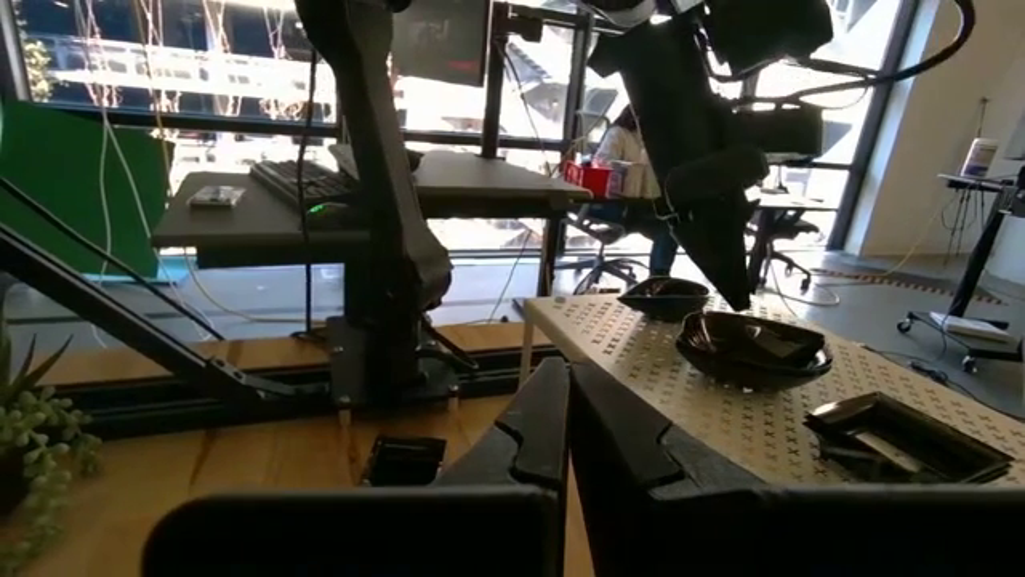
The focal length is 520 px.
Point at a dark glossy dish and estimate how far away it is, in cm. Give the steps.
Location: (756, 353)
Edges: (678, 338), (830, 369)
Apparent size = √((830 - 678)² + (369 - 338)²) = 155 px
Real size ≈ 8.9 cm
Distance from the camera = focal length × real size / apparent size = 520 × 8.9 / 155 = 29.9 cm
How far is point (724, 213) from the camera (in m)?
0.342
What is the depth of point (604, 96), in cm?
344.6
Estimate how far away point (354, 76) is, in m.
0.447
